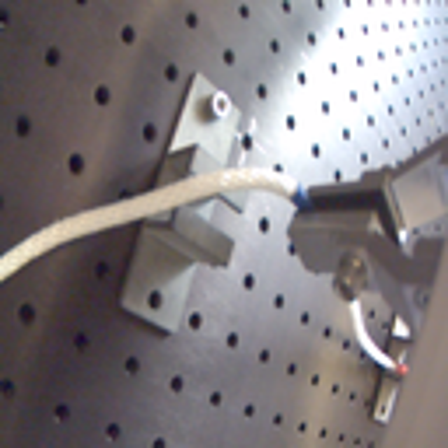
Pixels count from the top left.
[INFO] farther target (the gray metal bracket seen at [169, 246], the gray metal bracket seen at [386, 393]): The gray metal bracket seen at [386, 393].
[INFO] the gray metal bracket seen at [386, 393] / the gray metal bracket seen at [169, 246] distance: 22 cm.
